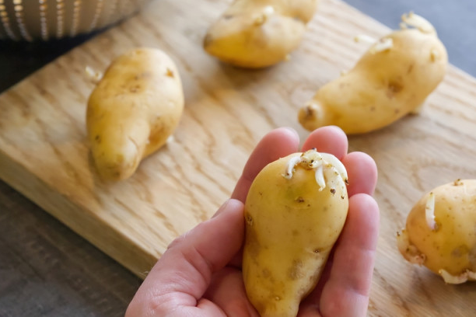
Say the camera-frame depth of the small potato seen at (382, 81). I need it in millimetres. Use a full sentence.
Relative to the camera, the small potato seen at (382, 81) sits at a depth of 530 mm.
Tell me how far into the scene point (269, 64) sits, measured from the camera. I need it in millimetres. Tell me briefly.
Along the camera's viewing axis, point (269, 64) is 582 mm out.
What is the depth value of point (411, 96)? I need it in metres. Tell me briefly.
Looking through the camera, point (411, 96) is about 0.533 m away.
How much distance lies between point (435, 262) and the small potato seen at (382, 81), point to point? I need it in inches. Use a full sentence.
A string stretched from point (435, 262) to the small potato seen at (382, 81) would measure 4.3 in.
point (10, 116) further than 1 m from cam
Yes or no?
No.
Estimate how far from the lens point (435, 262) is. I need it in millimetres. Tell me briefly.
The depth of point (435, 262) is 464 mm.
